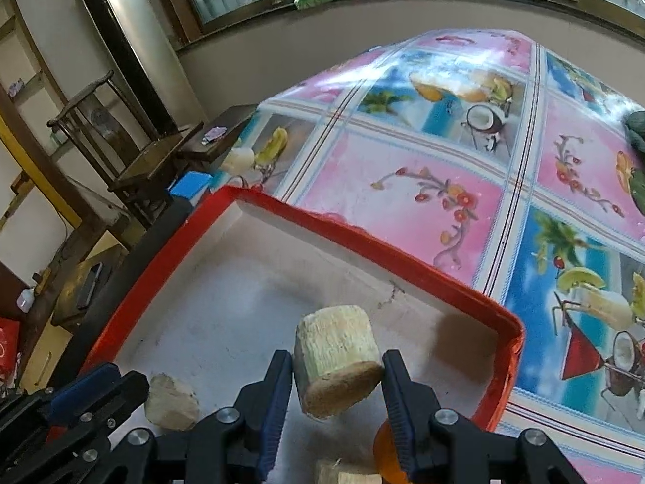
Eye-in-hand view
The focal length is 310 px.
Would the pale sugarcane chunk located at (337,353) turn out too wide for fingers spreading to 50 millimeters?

No

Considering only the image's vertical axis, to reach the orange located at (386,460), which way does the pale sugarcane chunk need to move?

Down

